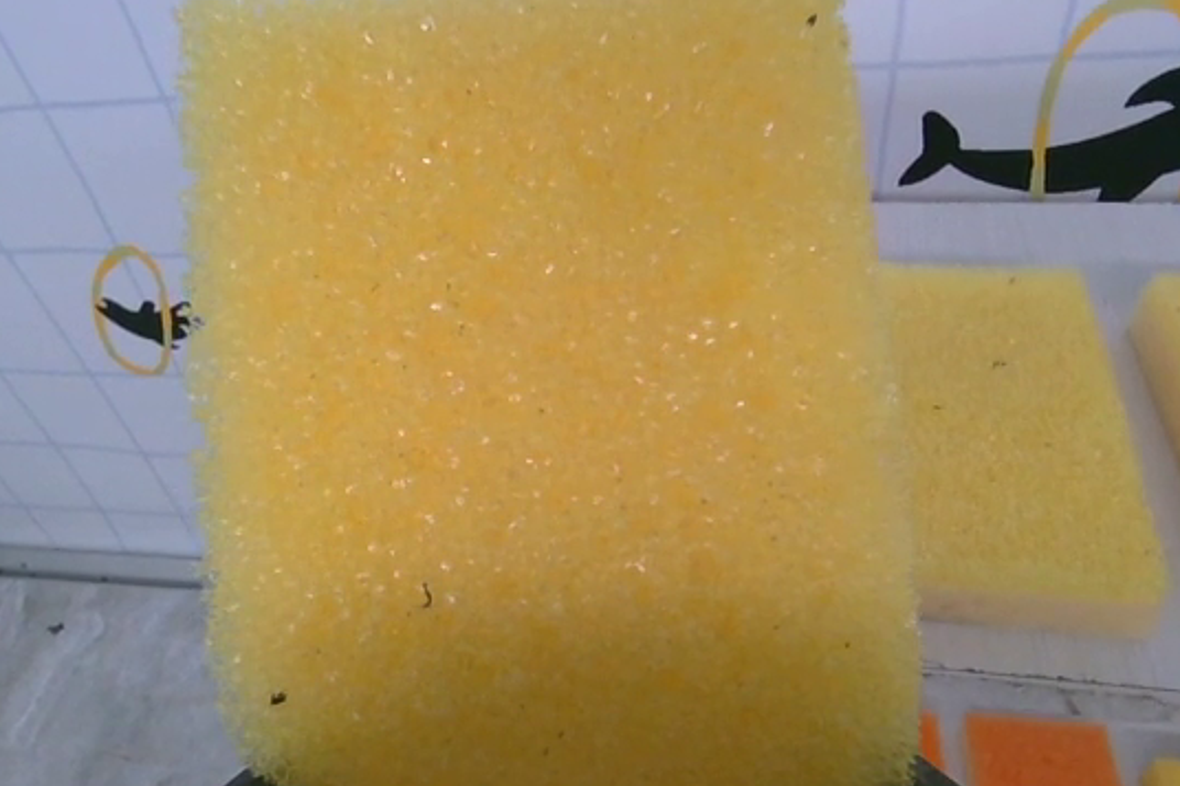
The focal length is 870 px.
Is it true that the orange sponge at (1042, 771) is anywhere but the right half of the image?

no

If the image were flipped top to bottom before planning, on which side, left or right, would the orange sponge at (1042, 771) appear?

right

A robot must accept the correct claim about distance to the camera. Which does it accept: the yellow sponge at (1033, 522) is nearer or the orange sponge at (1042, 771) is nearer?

the yellow sponge is nearer

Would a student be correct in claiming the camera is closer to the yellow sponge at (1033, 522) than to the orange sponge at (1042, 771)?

yes

